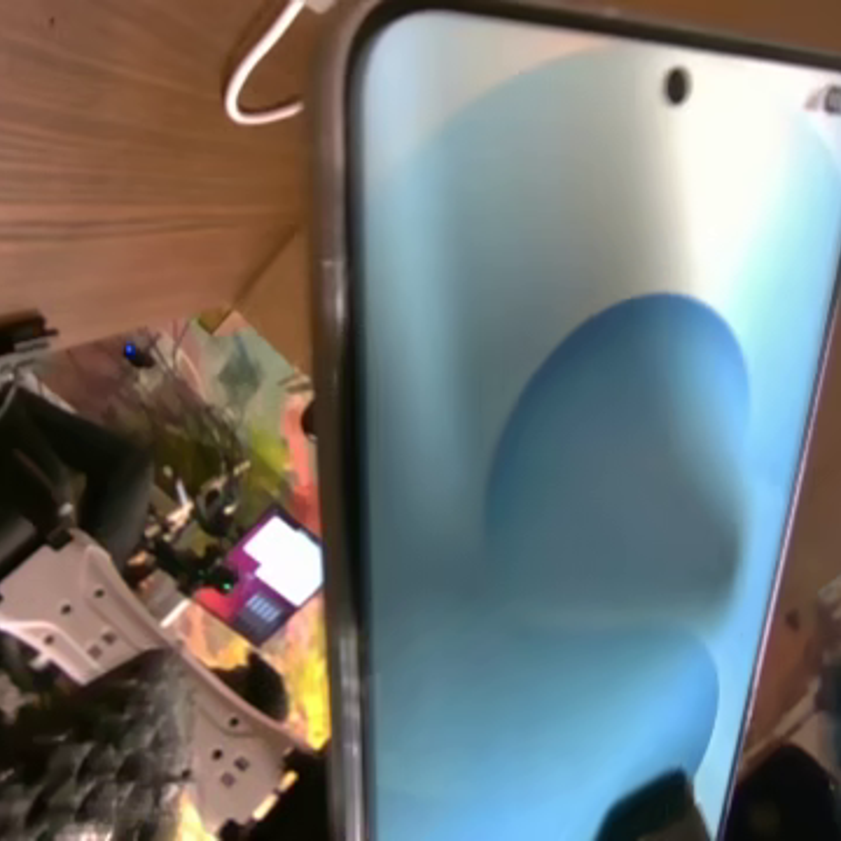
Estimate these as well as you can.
Q: which direction should the robot hand go, and how much, to face the phone @ <589, 167> straight on
[m]
A: Right: 0.008m; up: 0.062m
Q: Along the approach vector, what's the offset from the TCP to the phone @ <589, 167> in m?
A: Around 0.007m
